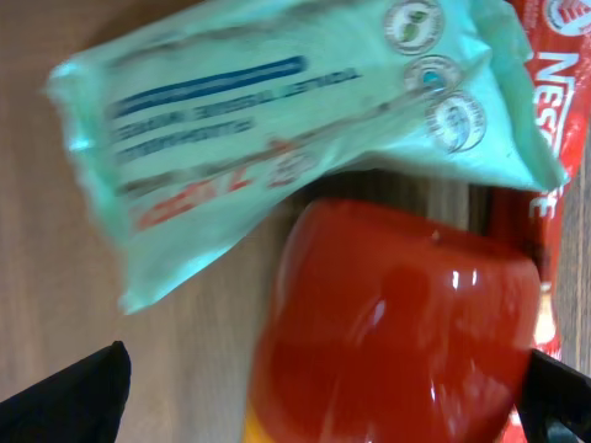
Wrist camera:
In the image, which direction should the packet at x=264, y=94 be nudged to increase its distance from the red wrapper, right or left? Left
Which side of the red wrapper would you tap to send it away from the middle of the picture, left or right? Left
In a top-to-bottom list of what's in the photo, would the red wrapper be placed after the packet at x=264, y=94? No
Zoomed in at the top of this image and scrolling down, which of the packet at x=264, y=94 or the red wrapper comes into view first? The red wrapper
